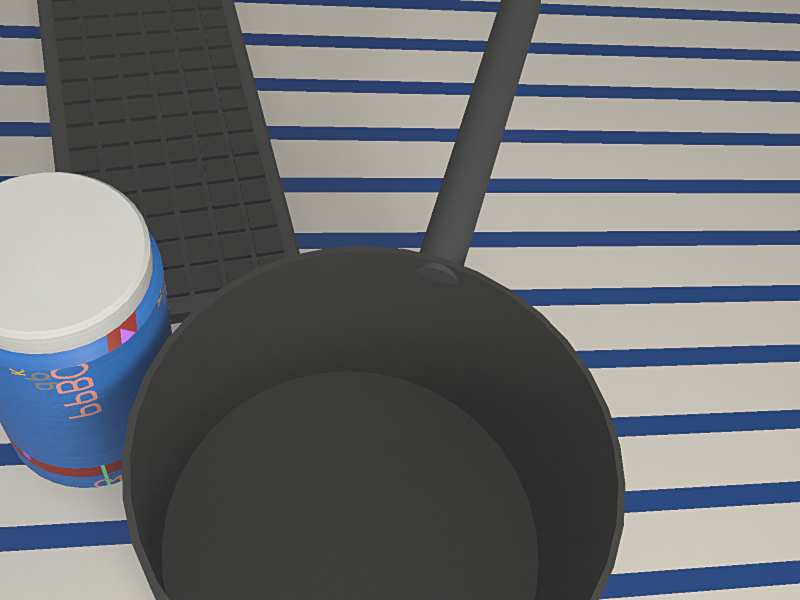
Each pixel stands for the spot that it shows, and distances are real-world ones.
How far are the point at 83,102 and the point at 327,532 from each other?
0.31 metres

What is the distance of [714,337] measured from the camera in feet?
1.83

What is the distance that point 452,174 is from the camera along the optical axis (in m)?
0.44

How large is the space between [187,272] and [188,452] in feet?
0.35

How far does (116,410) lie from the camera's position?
39.3cm

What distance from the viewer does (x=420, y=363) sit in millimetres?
489

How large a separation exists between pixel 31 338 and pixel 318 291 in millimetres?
140

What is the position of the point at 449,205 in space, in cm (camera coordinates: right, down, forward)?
(2.3, -4.5, 43.0)

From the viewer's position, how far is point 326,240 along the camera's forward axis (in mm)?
556

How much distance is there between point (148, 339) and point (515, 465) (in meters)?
0.21

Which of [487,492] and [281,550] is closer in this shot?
[281,550]

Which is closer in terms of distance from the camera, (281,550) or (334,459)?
(281,550)

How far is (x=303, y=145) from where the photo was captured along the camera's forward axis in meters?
0.59

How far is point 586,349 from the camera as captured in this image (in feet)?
1.77

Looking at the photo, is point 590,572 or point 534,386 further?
point 534,386

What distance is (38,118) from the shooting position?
0.58 metres

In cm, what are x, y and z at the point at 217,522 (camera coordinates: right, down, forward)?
(-9.0, 11.0, 45.1)
